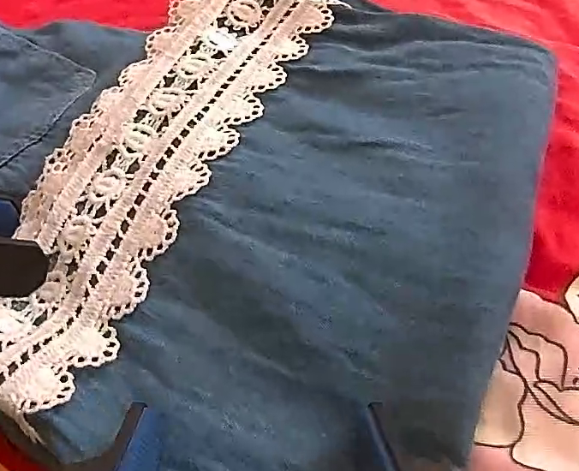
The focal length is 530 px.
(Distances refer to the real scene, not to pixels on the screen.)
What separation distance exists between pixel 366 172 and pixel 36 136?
0.137m

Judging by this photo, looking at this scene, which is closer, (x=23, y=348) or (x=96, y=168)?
(x=23, y=348)

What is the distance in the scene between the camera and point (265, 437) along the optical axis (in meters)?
0.110

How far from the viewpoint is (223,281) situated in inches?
5.43

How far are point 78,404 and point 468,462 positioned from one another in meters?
0.094

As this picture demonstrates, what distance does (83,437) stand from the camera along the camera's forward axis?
109 millimetres

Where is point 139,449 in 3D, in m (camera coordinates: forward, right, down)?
(0.093, -0.029, 0.041)

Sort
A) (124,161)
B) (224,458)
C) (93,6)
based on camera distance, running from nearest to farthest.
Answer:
(224,458)
(124,161)
(93,6)

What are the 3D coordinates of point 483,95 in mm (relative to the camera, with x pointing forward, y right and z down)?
(178, 71, -52)

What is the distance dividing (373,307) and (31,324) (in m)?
0.094

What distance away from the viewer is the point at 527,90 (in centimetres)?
17.9

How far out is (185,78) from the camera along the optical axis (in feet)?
0.627

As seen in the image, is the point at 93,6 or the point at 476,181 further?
the point at 93,6

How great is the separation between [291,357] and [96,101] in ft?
0.435

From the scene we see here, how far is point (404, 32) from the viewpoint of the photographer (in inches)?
8.16

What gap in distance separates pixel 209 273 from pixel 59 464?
0.064 m

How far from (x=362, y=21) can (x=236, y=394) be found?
0.535ft

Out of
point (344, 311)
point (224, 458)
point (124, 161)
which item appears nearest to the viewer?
point (224, 458)

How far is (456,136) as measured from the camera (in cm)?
16.6

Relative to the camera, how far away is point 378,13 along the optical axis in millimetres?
212

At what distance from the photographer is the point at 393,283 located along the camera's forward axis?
133 millimetres

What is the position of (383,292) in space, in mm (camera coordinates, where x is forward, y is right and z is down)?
(131, 24, 14)

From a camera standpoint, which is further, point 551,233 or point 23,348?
point 551,233
